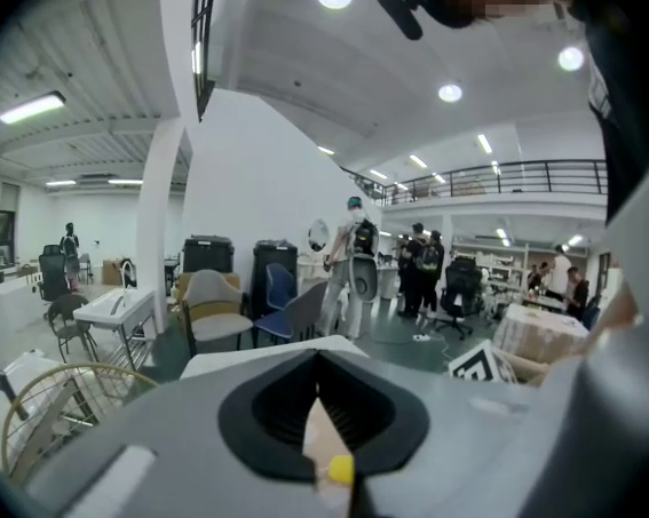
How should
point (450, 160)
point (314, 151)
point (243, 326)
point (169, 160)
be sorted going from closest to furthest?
1. point (243, 326)
2. point (169, 160)
3. point (314, 151)
4. point (450, 160)

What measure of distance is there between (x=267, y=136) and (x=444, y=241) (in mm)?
4939

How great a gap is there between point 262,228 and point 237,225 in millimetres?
401

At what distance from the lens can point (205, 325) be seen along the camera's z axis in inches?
39.71

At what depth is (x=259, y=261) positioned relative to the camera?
200.7 centimetres

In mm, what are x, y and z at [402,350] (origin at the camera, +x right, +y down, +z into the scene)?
(929, 1073, 1801)

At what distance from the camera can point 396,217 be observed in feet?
19.121

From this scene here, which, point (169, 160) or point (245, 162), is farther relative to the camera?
point (245, 162)

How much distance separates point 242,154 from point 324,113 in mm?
4876

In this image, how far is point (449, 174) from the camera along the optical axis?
4655 millimetres

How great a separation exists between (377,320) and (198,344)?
8.091 ft

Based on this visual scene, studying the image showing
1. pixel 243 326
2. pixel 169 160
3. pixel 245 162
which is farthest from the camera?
pixel 245 162

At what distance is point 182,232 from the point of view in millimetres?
2010

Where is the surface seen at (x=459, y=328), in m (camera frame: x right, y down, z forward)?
(2.078, 1.047, 2.162)

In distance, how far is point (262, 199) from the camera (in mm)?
2620

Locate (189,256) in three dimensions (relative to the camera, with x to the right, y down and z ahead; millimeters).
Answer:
(-1456, -35, 1568)

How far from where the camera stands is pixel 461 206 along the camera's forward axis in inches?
156.49

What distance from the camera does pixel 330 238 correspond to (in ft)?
11.242

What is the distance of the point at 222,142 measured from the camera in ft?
7.089

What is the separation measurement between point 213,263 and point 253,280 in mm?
535

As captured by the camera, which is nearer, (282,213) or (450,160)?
(282,213)

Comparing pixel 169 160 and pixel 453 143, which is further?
pixel 453 143

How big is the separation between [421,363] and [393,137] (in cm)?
752.4
